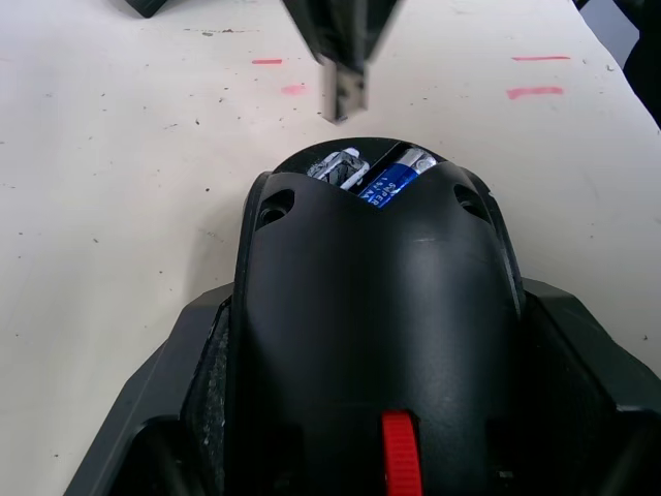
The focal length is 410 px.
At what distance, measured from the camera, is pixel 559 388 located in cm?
6.7

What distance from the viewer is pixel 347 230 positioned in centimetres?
8.2

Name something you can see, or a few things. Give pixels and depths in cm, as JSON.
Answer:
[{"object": "blue battery", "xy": [394, 180], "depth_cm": 9.8}, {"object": "small silver receiver", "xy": [347, 92], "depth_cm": 8.8}]

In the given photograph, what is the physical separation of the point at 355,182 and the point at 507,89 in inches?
3.39

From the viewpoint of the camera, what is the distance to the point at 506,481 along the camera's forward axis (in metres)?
0.065

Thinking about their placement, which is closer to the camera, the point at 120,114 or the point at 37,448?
the point at 37,448

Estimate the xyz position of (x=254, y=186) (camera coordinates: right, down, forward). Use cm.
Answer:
(-1.8, -1.5, 9.9)

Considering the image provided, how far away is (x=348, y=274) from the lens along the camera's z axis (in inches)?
3.03

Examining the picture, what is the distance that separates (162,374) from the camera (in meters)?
0.061

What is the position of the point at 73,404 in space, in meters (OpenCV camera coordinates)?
(-0.057, 0.034, 0.089)

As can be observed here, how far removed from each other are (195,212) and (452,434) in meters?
0.088

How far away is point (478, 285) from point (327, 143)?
0.056 m

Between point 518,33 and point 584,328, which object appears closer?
point 584,328

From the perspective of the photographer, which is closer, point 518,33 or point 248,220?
point 248,220

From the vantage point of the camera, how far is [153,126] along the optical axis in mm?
135

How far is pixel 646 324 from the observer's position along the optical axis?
0.100 metres

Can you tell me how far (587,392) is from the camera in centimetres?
6.1
